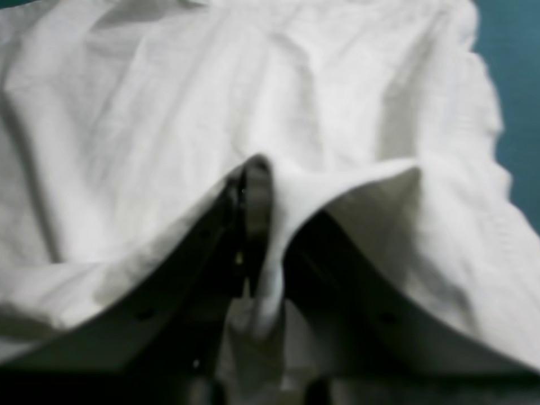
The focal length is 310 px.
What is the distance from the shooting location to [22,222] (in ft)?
0.755

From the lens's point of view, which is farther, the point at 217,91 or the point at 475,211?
the point at 217,91

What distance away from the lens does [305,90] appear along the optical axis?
0.766 feet

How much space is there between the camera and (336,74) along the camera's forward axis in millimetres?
236

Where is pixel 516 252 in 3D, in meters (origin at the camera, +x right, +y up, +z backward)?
(0.120, -0.024, -0.150)

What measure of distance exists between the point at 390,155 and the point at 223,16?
20.9 cm

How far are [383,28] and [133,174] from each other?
0.227m

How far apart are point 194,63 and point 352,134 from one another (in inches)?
6.03

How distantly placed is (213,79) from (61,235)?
0.165 m

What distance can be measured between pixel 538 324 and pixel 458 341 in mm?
124

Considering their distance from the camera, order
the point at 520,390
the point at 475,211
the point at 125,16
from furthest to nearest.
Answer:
the point at 125,16, the point at 475,211, the point at 520,390

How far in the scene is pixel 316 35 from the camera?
25.6 cm

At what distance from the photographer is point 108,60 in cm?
28.8

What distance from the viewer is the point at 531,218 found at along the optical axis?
172 millimetres

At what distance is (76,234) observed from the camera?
0.214m

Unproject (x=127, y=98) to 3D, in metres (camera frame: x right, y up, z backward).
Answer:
(-0.122, 0.089, -0.263)

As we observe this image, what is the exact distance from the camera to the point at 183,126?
0.786ft

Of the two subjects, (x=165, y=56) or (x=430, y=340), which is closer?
(x=430, y=340)

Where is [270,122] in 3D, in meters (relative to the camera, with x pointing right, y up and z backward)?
(0.001, 0.059, -0.227)

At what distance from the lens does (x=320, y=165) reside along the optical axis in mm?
204

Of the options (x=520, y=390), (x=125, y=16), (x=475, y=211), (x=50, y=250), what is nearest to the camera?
(x=520, y=390)

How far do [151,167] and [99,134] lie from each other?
2.56 inches
